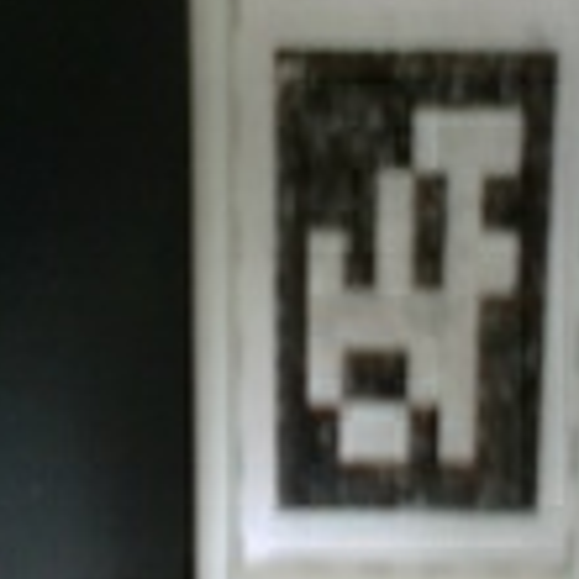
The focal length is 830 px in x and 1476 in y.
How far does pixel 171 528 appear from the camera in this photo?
9.7 cm

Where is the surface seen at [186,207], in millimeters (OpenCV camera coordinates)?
(-11, -5, 90)

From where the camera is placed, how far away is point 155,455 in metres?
0.096

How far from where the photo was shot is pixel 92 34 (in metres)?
0.088

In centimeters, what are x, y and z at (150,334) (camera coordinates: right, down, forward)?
(-1.5, 0.3, 9.3)

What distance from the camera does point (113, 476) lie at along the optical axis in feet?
0.317

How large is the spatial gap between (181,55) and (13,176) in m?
0.020

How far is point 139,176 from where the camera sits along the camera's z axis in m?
0.090

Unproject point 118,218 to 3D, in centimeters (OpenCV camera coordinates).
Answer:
(-1.9, -0.4, 9.1)

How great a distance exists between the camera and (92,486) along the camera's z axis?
0.097 m

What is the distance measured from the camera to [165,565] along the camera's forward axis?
9.8 centimetres

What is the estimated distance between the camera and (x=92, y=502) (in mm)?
97

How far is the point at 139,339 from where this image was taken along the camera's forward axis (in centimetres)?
9.3
